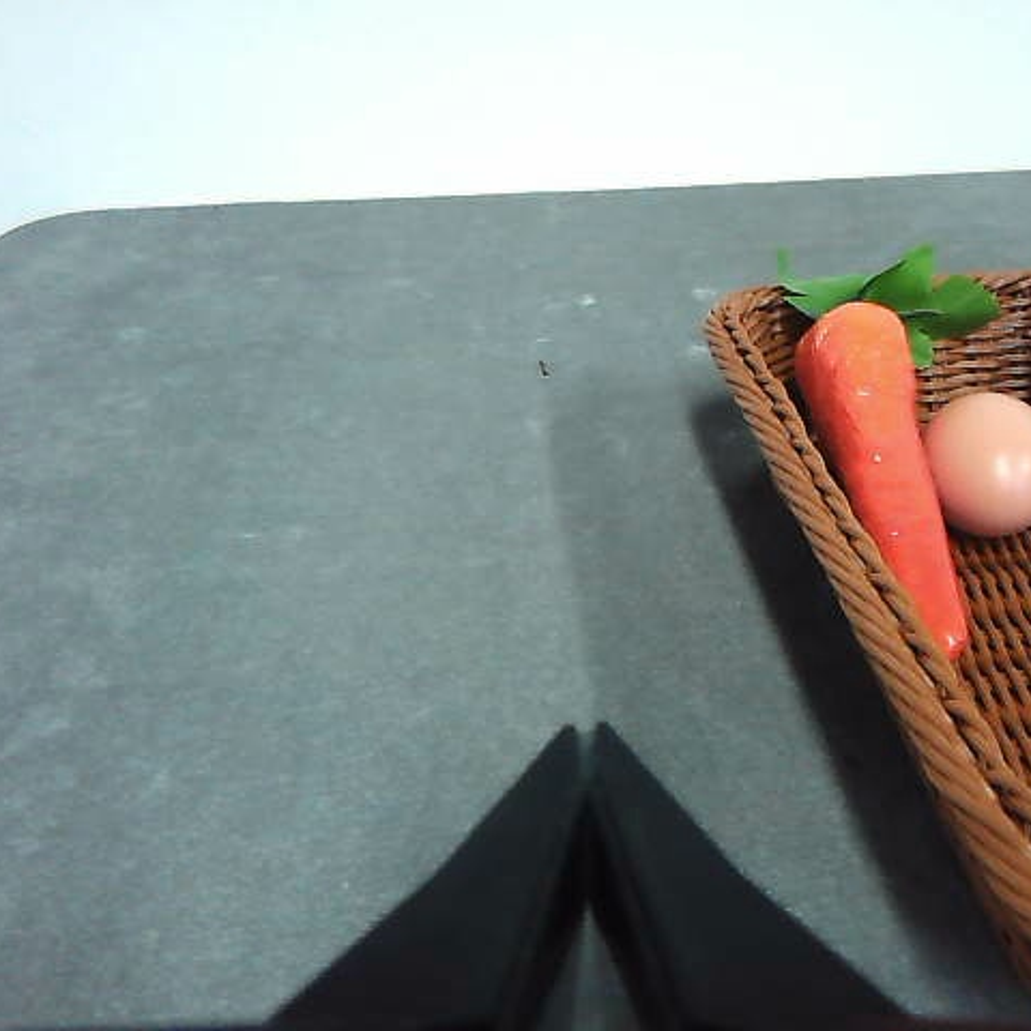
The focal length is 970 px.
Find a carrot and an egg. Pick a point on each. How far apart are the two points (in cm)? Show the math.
Carrot: pixel (855, 370), depth ≈ 33.3 cm
Egg: pixel (989, 445), depth ≈ 32.0 cm
Difference across the image ≈ 4.8 cm
Depth difference = 33.3 − 32.0 = 1.3 cm
Distance = √(difference across the image² + depth difference²) = √(4.8² + 1.3²) = 5.0 cm
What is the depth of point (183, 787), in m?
0.27
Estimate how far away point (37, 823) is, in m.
0.26
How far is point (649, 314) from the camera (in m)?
0.53
